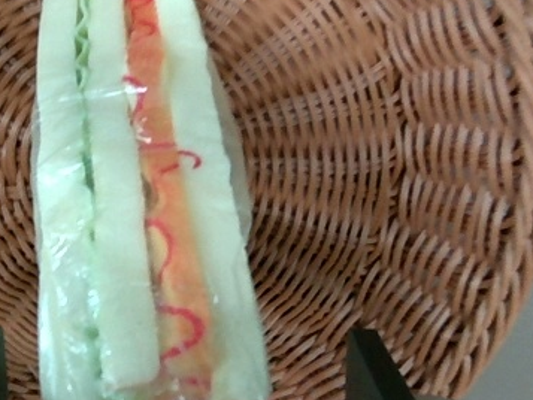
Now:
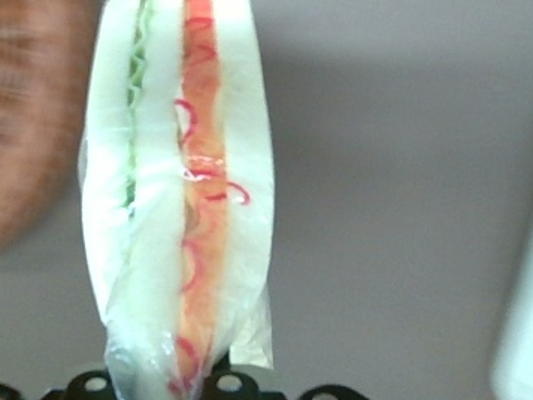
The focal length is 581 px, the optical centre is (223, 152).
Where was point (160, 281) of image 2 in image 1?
moved
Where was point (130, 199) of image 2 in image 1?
moved
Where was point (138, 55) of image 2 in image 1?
moved
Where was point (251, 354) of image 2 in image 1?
moved
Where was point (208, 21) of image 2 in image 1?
moved
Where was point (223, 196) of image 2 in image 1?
moved
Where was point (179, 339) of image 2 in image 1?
moved
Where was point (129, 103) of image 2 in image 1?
moved
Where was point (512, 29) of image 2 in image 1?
out of view
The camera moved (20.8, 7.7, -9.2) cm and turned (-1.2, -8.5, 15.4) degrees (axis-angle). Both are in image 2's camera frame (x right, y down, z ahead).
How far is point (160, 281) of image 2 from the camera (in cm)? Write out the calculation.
Same point in image 1: it moved, so can't triangulate
Estimated depth ≈ 13.0 cm
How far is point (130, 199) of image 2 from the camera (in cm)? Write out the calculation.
Same point in image 1: it moved, so can't triangulate
Estimated depth ≈ 14.3 cm
